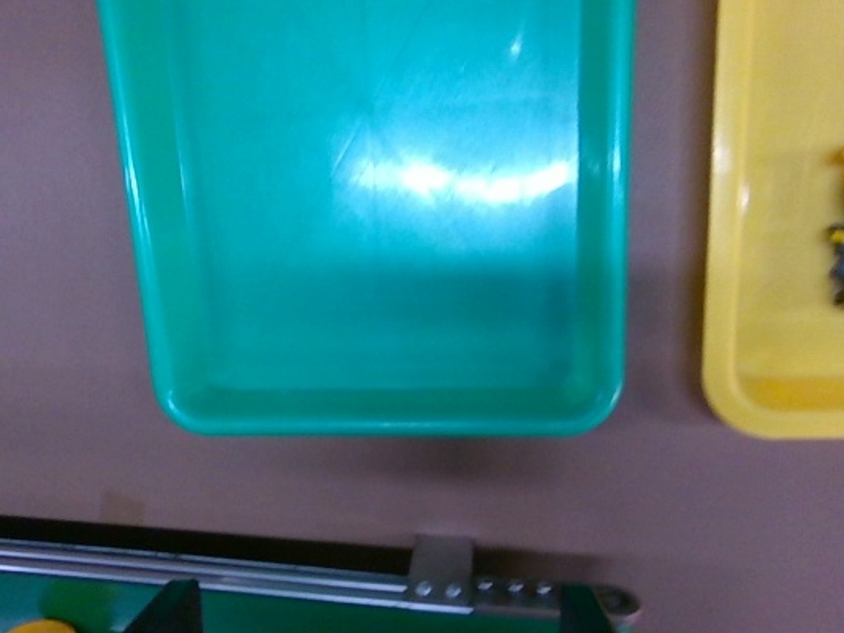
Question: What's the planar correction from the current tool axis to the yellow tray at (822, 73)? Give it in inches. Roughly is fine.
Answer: Slide 8 inches right and 7 inches up.

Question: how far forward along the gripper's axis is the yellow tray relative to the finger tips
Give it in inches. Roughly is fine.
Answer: Roughly 6 inches ahead of the tips.

